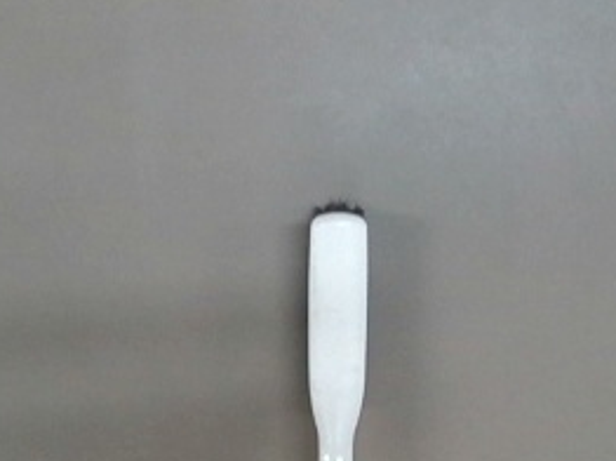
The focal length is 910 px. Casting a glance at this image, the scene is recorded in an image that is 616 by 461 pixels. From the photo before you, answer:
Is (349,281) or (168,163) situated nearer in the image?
(349,281)

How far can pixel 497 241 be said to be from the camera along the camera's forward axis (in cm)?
65.3

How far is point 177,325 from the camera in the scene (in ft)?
2.20

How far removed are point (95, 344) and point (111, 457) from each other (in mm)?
85

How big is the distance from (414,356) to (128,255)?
0.22 meters

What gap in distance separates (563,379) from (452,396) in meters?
0.08

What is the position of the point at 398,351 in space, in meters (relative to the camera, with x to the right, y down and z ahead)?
(0.067, 0.088, 0.664)

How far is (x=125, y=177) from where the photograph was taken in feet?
2.17

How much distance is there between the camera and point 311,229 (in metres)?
0.63

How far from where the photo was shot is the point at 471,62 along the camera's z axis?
25.26 inches

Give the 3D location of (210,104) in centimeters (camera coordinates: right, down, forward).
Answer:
(-6.8, -9.0, 65.4)

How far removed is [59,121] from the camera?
66.0cm

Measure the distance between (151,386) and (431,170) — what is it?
0.844ft

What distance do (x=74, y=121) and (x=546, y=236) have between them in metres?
0.35

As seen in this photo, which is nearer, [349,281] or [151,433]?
[349,281]

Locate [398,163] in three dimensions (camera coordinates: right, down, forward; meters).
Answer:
(0.066, -0.048, 0.651)

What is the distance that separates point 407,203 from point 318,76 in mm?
111

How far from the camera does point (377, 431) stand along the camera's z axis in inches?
26.40

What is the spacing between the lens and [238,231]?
0.66 metres

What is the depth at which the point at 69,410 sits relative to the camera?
0.68 metres
